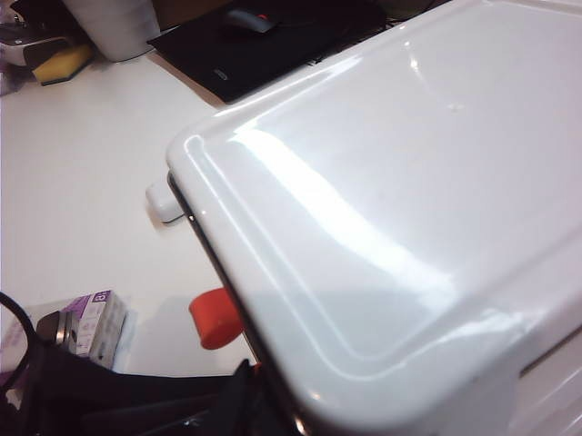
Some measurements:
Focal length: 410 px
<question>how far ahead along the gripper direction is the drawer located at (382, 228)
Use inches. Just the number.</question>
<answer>0.9</answer>
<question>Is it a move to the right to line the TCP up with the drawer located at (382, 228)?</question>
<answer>yes</answer>
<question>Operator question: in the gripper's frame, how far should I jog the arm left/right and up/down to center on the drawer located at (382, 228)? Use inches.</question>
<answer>right 1.2, up 1.1</answer>
